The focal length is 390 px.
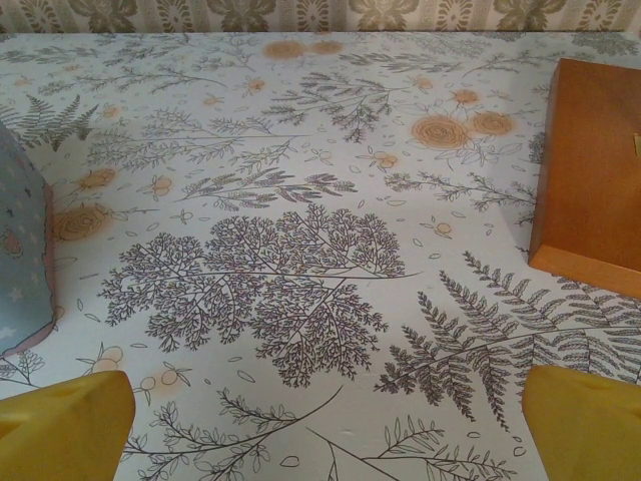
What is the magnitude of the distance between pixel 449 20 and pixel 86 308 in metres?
0.409

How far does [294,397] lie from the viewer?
162 millimetres

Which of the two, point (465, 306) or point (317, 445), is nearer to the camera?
point (317, 445)

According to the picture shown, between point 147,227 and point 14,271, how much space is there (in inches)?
2.75

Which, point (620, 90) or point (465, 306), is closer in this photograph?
point (465, 306)

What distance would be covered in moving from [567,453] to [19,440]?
10.2 cm

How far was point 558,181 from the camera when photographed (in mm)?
220

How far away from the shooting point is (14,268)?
0.546 ft

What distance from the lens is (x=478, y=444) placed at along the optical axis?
14.9 centimetres

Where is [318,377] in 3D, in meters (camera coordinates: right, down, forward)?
(-0.002, 0.059, 0.168)

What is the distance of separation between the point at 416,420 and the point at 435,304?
5.6 centimetres

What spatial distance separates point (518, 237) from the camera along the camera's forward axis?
0.215m

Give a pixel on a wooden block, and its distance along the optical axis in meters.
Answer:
(591, 170), 0.225 meters

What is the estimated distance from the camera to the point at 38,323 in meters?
0.176

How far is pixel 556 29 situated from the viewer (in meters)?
0.396

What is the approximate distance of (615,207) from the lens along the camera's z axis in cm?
20.5

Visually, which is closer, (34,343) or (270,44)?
(34,343)

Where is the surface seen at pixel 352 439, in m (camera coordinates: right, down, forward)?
(0.011, 0.078, 0.152)
